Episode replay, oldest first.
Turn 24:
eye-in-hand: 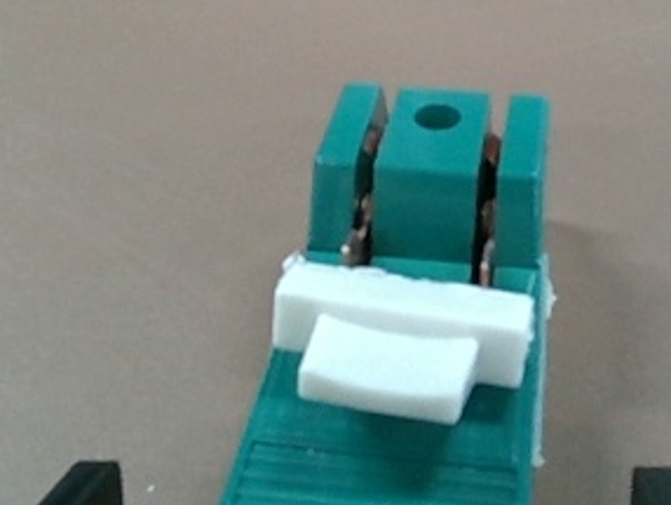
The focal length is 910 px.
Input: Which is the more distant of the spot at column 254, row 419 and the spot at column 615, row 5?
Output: the spot at column 615, row 5
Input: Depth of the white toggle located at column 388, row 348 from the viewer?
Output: around 13.0 centimeters
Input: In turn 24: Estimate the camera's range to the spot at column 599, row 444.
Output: around 16.9 centimeters
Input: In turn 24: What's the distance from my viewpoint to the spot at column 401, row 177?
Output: around 15.8 centimeters
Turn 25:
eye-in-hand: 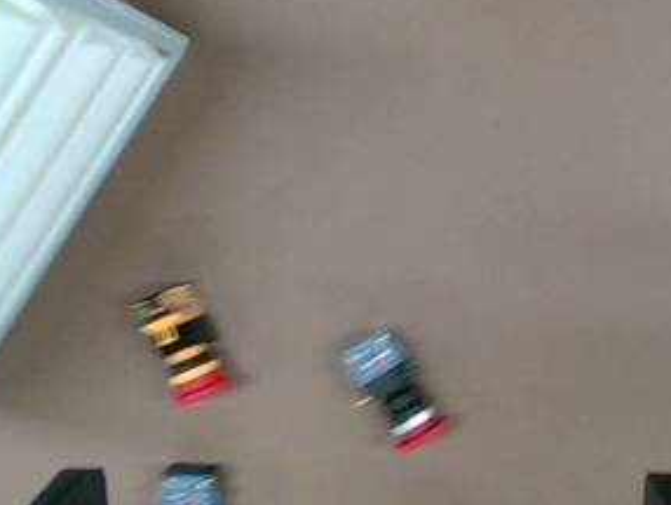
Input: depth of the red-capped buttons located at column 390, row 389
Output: around 60.3 centimeters
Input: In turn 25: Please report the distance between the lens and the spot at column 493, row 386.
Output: around 62.5 centimeters
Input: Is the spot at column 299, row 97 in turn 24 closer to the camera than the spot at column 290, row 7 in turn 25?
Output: yes
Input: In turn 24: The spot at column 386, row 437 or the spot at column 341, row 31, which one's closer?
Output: the spot at column 386, row 437
